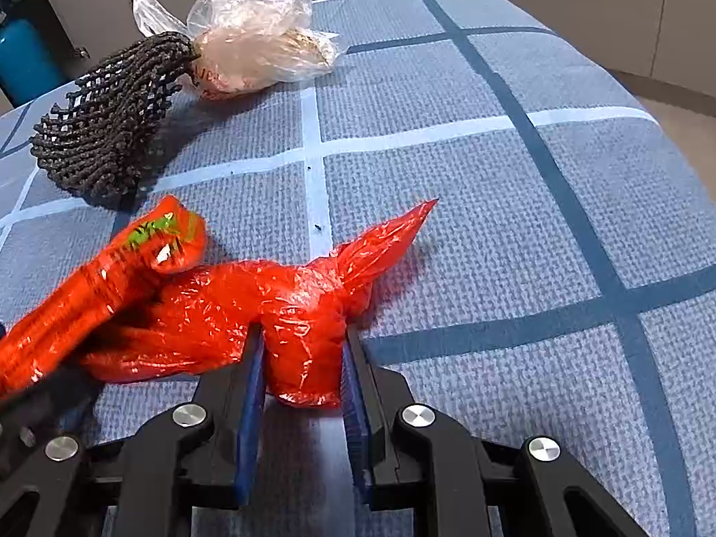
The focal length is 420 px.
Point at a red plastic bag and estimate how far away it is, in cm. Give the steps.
Position in the image: (196, 322)
Opposite edges: (252, 261), (293, 404)
Span in the image = √((293 − 252)² + (404 − 261)²) = 149 px
True span ≈ 4.7 cm
Distance from the camera = focal length × true span / span in the image = 420 × 4.7 / 149 = 13.2 cm
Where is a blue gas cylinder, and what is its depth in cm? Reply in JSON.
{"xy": [18, 58], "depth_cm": 140.8}
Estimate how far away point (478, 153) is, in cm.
17.7
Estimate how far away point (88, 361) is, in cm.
14.2
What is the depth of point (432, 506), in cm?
5.4
